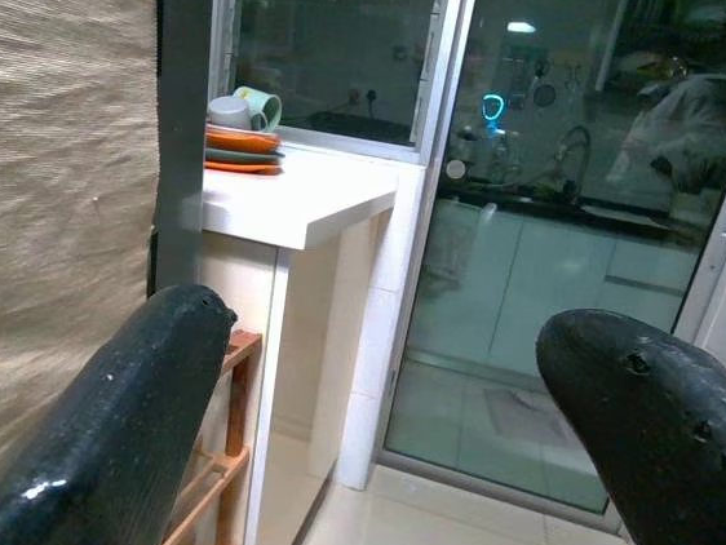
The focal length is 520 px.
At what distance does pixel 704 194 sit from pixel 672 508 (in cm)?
120.8

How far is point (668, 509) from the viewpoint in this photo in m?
0.071

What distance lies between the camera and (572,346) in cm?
8.9

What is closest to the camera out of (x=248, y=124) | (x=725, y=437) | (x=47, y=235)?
(x=725, y=437)

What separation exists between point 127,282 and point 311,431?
59.7 centimetres

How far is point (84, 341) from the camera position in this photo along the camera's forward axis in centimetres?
36.0

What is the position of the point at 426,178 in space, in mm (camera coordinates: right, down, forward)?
(128, -190, 1057)

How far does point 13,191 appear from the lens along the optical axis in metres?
0.283

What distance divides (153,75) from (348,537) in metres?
1.030

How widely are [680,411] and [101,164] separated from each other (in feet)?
1.189

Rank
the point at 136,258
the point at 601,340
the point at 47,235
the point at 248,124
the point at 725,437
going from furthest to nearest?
the point at 248,124, the point at 136,258, the point at 47,235, the point at 601,340, the point at 725,437

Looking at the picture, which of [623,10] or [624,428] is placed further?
[623,10]

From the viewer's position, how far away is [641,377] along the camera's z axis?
7.4 centimetres

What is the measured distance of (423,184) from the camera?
1.049 meters

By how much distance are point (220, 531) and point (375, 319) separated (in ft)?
1.704

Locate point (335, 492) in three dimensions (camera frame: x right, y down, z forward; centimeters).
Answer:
(-6.8, 52.5, 122.6)

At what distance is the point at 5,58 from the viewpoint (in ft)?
0.868

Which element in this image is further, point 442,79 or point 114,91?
point 442,79

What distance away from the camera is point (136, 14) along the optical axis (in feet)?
1.153

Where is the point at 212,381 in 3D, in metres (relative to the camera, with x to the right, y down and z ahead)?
(-0.028, 0.020, 0.095)

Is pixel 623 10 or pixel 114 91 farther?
pixel 623 10

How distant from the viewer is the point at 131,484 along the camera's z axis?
61 millimetres

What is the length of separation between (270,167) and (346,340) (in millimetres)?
360
